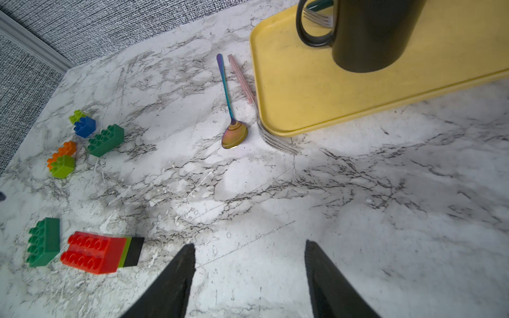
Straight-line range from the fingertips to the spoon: sixteen centimetres.
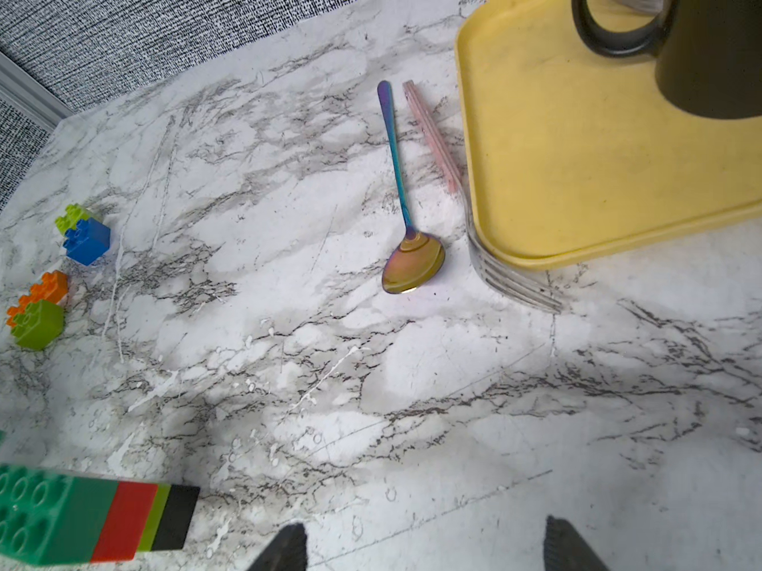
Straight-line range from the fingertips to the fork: thirteen centimetres.
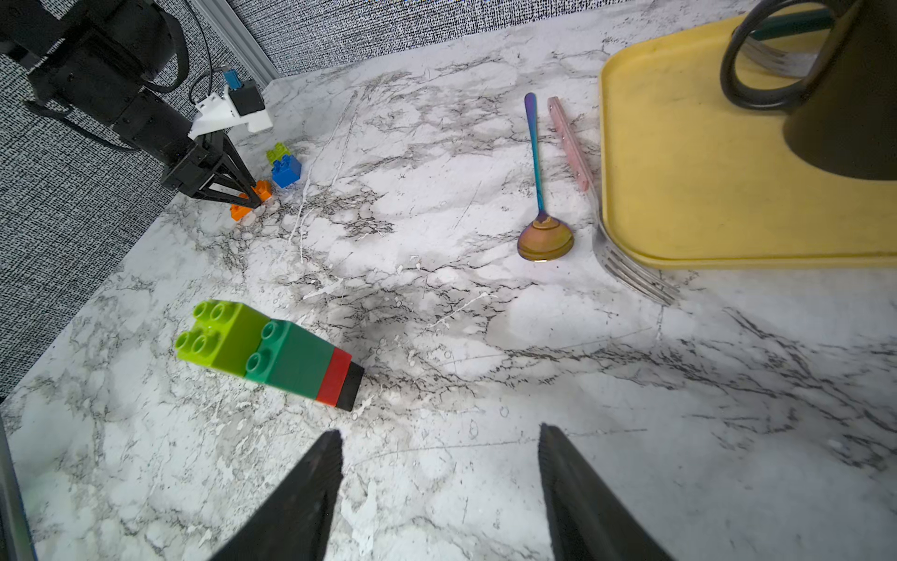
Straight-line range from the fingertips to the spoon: seventeen centimetres.
